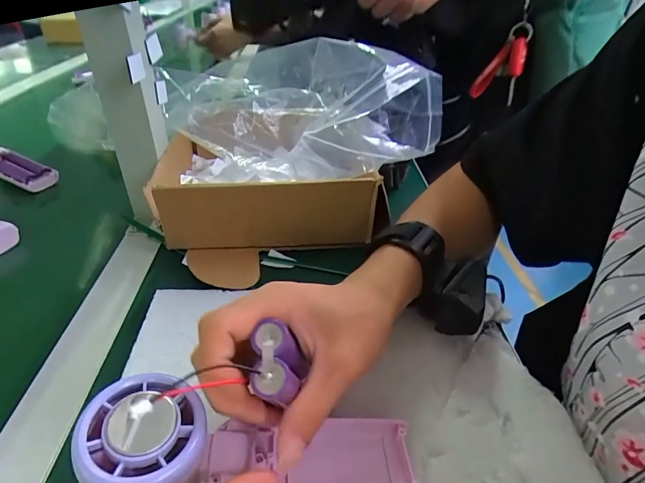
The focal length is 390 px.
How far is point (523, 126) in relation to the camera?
1.077 feet

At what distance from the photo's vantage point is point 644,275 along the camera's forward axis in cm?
21.4

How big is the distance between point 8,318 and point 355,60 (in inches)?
24.61

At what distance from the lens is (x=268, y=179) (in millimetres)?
430

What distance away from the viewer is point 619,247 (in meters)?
0.220

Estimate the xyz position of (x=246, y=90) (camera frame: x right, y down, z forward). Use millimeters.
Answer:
(-85, -167, 433)

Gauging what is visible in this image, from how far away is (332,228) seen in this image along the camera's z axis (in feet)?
1.252

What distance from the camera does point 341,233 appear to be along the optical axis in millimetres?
385

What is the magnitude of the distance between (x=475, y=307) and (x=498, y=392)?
0.056 meters

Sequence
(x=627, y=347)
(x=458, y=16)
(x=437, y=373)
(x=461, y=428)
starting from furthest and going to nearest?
(x=458, y=16), (x=437, y=373), (x=461, y=428), (x=627, y=347)

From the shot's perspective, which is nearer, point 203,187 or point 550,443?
point 550,443

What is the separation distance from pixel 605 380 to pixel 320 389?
15.8 cm

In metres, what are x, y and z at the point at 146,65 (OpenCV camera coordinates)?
(-0.158, -0.159, 0.347)

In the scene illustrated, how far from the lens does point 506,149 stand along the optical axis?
0.338 meters

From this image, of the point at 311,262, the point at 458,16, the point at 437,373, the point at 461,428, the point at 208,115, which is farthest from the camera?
the point at 458,16

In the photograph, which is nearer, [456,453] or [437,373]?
[456,453]

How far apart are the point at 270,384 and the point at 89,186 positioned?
72.8 centimetres

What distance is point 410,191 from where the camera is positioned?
492mm

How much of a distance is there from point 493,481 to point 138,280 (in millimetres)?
306

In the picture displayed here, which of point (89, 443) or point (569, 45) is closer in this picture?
point (89, 443)

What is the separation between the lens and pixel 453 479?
21.6 cm

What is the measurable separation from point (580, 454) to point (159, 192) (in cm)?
34.2

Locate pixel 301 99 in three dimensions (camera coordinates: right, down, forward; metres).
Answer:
(-0.025, -0.163, 0.449)
